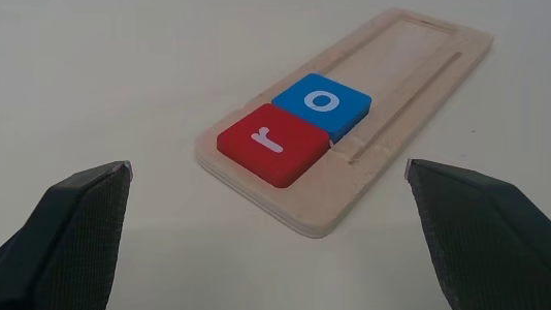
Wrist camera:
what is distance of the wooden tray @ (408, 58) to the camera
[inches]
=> Around 8 in.
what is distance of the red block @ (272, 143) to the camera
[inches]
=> Around 6 in.
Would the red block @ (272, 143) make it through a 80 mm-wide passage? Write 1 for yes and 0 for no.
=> 1
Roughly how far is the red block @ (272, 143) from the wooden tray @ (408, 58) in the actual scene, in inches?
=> About 4 in, straight-line.
